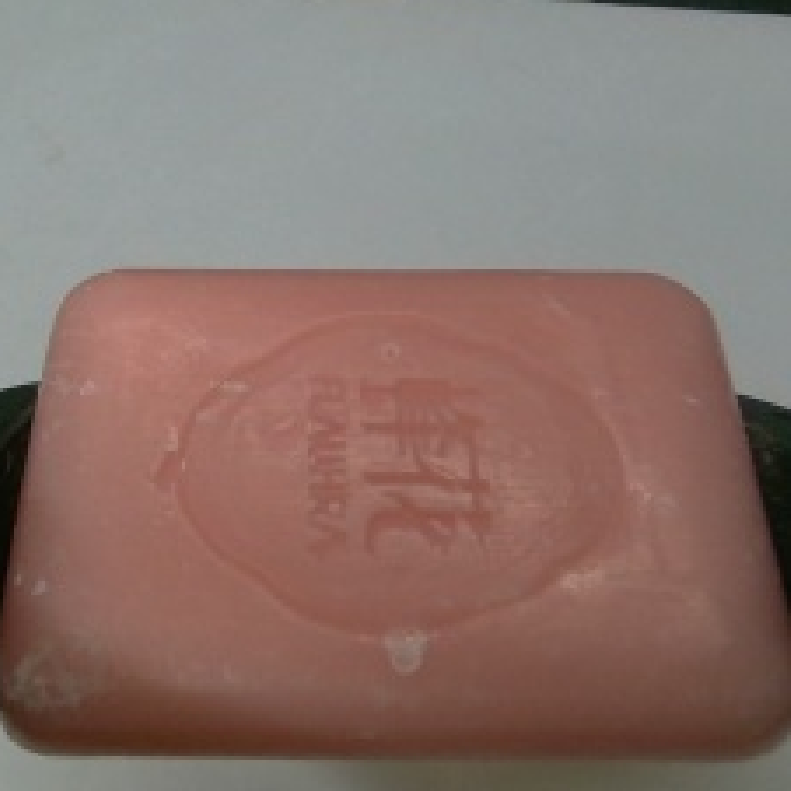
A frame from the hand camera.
[request] Depth to the pink soap bar, please. Give it in mm. No need to be exact.
[reply] Looks like 74 millimeters.
[request] What would the pink soap bar measure tip to tip? Give it in mm. No need to be exact.
[reply] My estimate is 75 millimeters.
[request] I need the width of the pink soap bar. Give it in mm. No need to be exact.
[reply] Roughly 50 millimeters.
